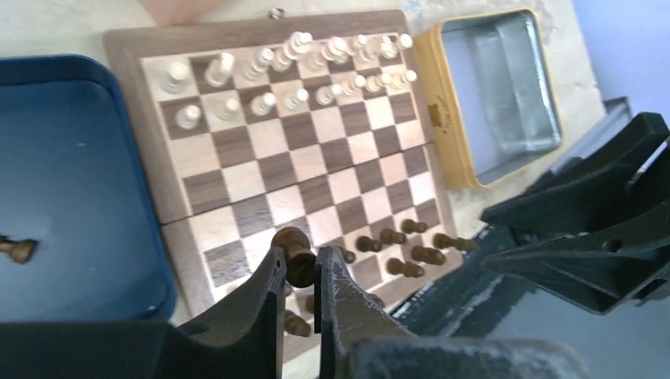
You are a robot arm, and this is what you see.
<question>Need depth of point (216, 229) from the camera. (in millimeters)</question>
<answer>298 millimeters.</answer>
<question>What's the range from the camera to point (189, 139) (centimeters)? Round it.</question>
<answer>29 centimeters.</answer>
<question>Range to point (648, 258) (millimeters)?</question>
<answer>210 millimeters.</answer>
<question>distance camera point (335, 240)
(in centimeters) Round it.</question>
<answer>35 centimeters.</answer>
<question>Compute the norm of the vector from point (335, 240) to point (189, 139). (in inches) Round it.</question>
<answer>6 inches.</answer>
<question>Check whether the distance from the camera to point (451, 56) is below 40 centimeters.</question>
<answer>No.</answer>
